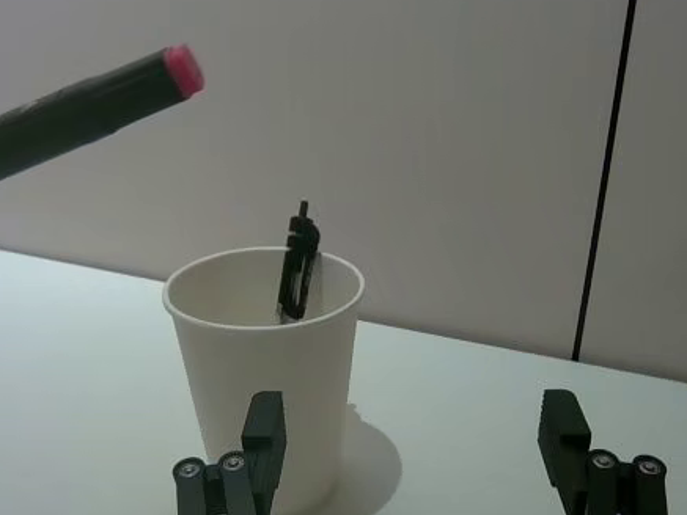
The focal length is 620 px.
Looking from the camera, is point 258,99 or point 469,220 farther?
point 258,99

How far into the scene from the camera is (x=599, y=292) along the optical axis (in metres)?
0.408

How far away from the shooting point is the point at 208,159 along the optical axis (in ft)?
1.623

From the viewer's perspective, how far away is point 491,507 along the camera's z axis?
0.299 meters

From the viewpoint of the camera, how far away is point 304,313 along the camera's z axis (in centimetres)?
30.4

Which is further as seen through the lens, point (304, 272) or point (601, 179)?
point (601, 179)

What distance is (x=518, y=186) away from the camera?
40.5 centimetres

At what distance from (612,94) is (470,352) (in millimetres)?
196

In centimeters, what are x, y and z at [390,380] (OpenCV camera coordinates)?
(3.1, 8.2, 40.7)

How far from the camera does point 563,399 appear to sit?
157 millimetres

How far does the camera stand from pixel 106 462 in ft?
1.098

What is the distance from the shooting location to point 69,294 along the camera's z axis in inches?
20.90

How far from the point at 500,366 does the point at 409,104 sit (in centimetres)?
19.0

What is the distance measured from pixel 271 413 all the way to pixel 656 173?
31.0cm

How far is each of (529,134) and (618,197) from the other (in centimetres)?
6.9

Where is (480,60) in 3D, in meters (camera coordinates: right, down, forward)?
(0.086, -0.123, 0.386)

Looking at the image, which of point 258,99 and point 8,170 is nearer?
point 8,170

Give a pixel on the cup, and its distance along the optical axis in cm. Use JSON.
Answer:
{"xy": [261, 357], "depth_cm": 24.2}
